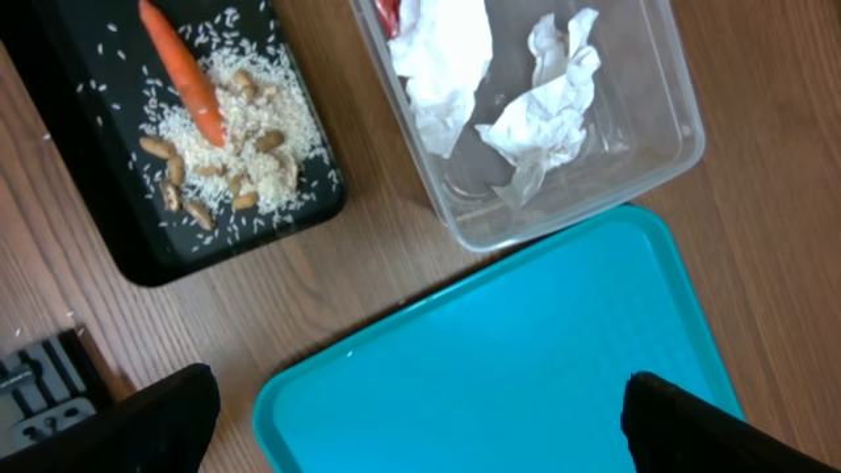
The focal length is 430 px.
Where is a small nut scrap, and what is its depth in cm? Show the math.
Position in the image: (155, 146)
Endpoints: (140, 138), (175, 156)
Size in pixels = sqrt((175 - 140)^2 + (156 - 138)^2) = 39 px
True size ≈ 3.2 cm
Depth = focal length * true size / size in pixels = 430 * 3.2 / 39 = 35.3 cm
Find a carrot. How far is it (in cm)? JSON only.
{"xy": [193, 86], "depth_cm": 32.1}
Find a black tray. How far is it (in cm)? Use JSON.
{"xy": [54, 32], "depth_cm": 32.9}
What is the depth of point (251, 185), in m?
0.348
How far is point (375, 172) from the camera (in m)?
0.370
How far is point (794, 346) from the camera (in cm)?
43.2
